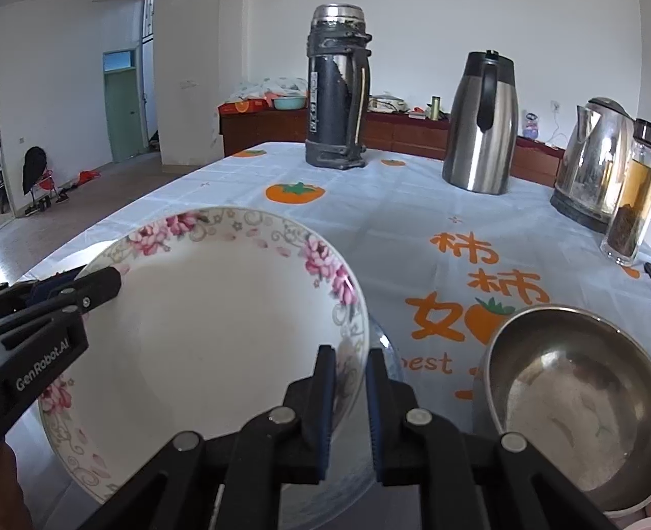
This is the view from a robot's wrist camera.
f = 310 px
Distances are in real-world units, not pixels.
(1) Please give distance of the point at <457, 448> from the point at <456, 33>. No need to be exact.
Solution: 2.7 m
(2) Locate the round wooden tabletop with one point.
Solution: not in this picture
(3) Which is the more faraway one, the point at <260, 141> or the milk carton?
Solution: not found
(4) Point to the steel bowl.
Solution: <579, 402>
